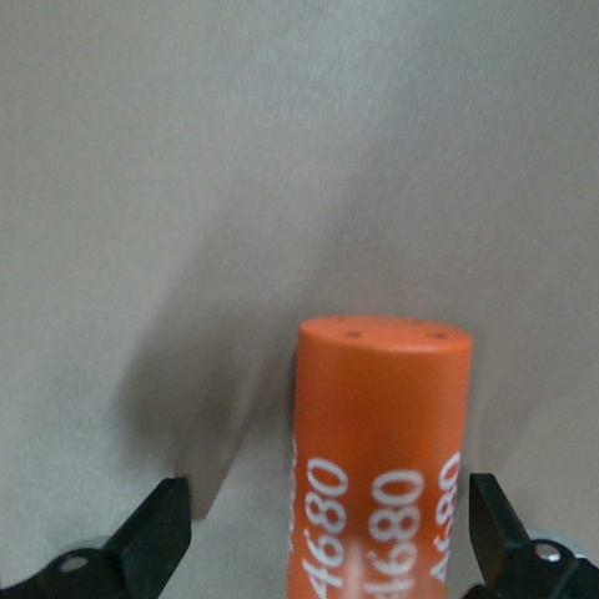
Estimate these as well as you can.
**I need to point straight at the orange cylinder at (381, 379). How much left/right, how much up/down?
[A] right: 1.5 cm, up: 5.0 cm
[B] right: 1.5 cm, down: 5.0 cm**
[A]

**the depth at the orange cylinder at (381, 379)?
[A] 4.0 cm
[B] 17.9 cm
[C] 6.6 cm
[D] 10.9 cm**
[D]

